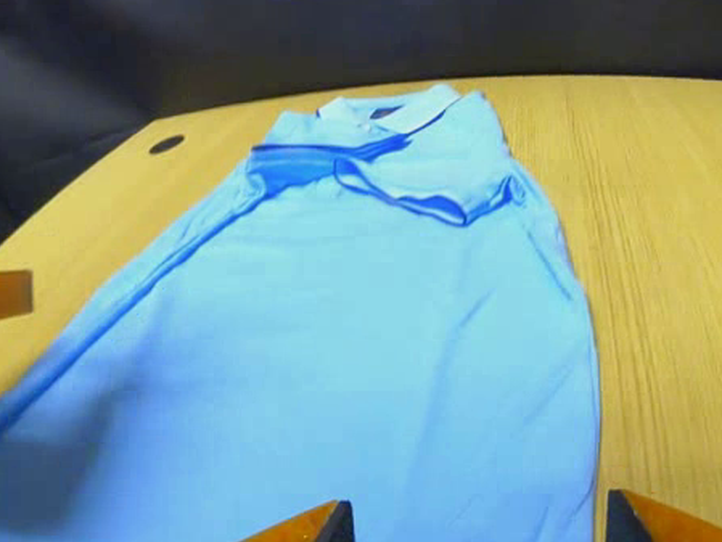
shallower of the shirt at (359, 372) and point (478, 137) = The shirt at (359, 372).
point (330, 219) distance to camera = 39.8 centimeters.
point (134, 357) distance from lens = 32.4 centimeters.
